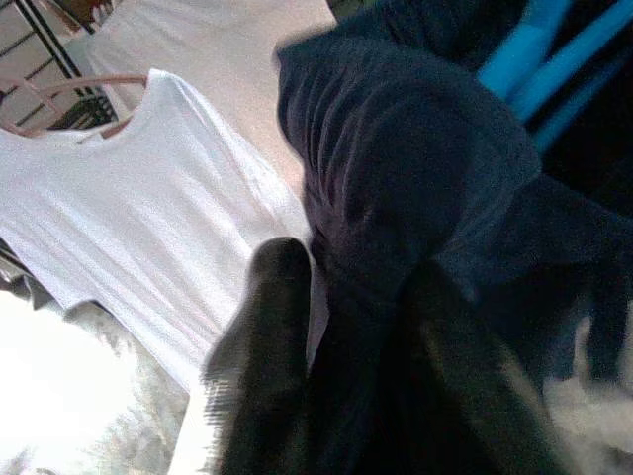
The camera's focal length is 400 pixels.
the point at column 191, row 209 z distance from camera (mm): 556
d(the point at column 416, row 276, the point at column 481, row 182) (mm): 21
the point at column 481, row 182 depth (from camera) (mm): 71
